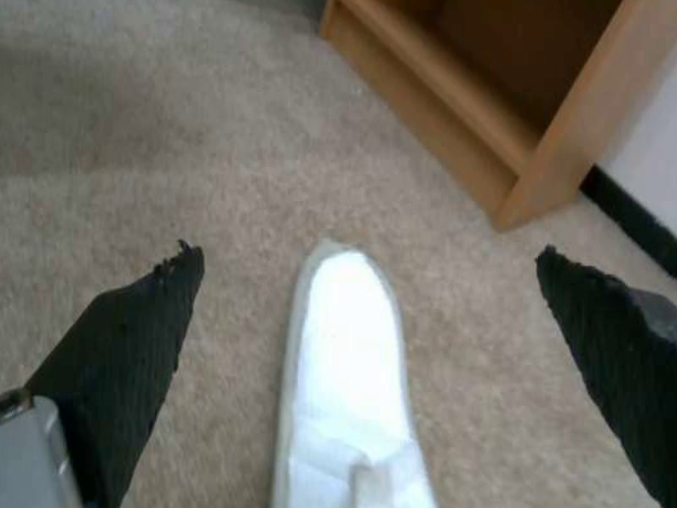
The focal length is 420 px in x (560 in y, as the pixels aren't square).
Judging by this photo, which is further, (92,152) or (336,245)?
(336,245)

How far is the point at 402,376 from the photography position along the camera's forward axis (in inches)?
10.31

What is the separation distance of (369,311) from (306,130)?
0.804 ft

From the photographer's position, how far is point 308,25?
706 mm

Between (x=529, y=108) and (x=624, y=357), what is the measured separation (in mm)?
719

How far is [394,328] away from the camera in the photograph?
0.283 metres

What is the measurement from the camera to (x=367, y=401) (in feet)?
0.743

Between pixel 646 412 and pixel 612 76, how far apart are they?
1.651 feet

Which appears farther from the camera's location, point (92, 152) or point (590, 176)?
point (590, 176)

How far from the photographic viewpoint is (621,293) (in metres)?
0.095

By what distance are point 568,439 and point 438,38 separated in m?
0.590

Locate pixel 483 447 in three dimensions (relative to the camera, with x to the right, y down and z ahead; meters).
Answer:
(0.103, 0.104, 0.292)

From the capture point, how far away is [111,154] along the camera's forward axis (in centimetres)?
31.2

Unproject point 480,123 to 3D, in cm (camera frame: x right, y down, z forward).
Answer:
(18.1, -12.5, 52.6)

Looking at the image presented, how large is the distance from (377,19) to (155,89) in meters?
0.364

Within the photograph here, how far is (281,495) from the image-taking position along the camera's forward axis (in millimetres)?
195

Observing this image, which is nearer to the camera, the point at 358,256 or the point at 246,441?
the point at 246,441

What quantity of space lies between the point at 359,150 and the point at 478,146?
0.530 ft

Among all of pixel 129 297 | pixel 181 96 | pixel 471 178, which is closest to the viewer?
pixel 129 297

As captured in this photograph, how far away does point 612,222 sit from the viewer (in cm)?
74.8

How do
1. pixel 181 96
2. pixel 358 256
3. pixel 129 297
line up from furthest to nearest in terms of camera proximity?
pixel 181 96, pixel 358 256, pixel 129 297

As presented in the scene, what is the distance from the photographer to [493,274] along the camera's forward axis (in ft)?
1.493

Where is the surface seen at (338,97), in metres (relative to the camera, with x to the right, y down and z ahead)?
(0.000, -0.161, 0.570)
